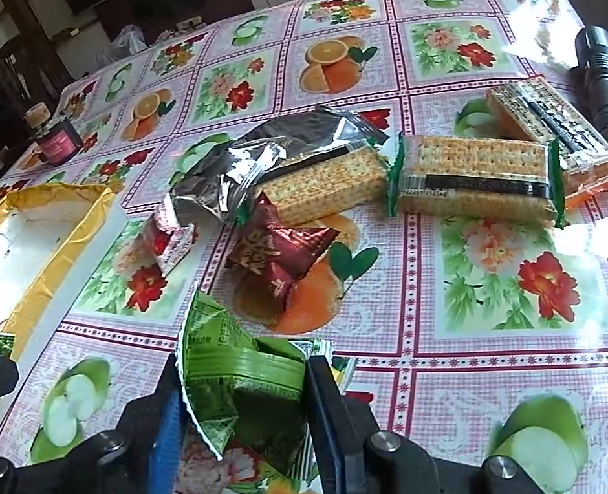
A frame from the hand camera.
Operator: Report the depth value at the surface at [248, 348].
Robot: 11.2 centimeters
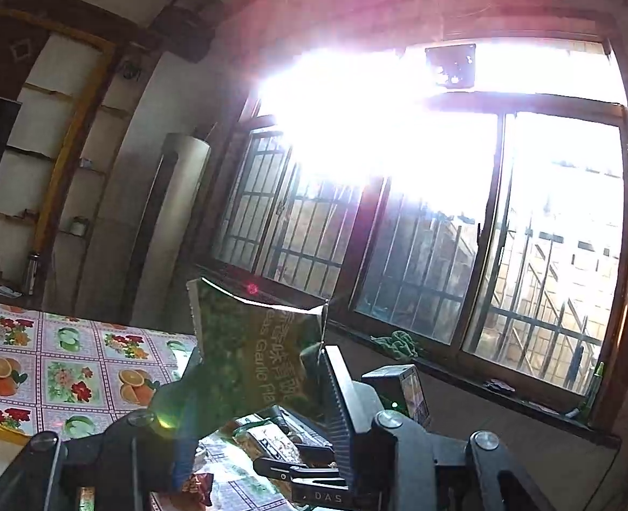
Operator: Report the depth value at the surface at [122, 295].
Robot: 199.8 centimeters
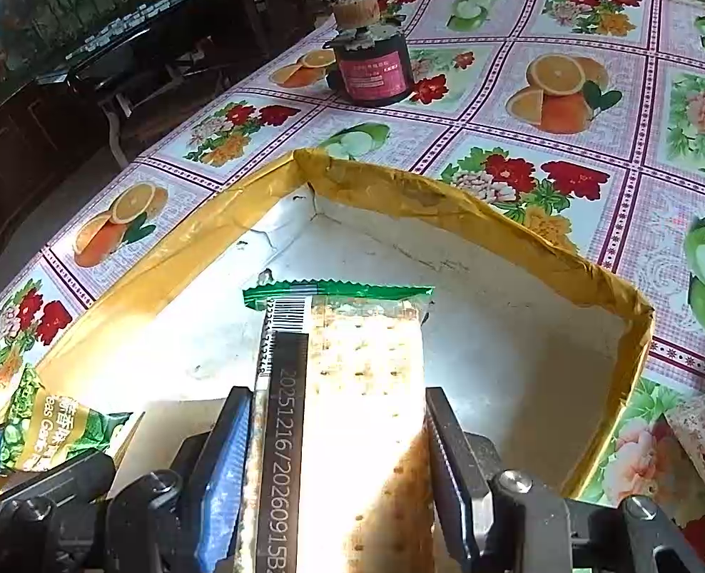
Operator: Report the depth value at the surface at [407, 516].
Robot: 9.0 centimeters
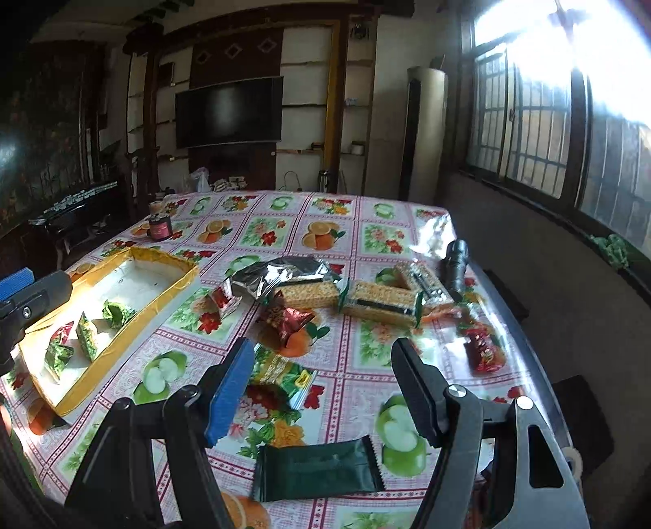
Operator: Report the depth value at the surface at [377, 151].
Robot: 201.8 centimeters
